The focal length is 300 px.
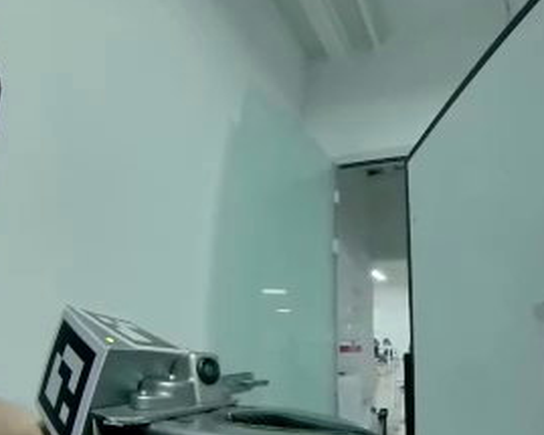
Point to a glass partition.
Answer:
(274, 288)

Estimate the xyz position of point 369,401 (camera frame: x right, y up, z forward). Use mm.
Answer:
(647, -1367, 1924)

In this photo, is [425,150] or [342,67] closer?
[425,150]

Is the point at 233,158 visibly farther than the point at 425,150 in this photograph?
Yes

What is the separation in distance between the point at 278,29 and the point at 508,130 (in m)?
2.249

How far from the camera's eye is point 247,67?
1.855 metres

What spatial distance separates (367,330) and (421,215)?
1.755 m

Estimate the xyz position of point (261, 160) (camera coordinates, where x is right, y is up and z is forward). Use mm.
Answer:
(-53, 273, 1575)

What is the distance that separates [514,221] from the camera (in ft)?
1.137

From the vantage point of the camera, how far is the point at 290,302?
1.462 m

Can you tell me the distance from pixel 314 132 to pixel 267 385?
1.710 m

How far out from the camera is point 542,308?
25.3 centimetres

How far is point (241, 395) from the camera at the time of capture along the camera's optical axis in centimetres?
105.1

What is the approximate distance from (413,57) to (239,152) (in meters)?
1.581

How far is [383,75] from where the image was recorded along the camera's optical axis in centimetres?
216.0

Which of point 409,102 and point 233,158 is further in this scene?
point 409,102

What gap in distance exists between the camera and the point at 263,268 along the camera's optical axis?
1.403 m

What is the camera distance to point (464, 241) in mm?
479
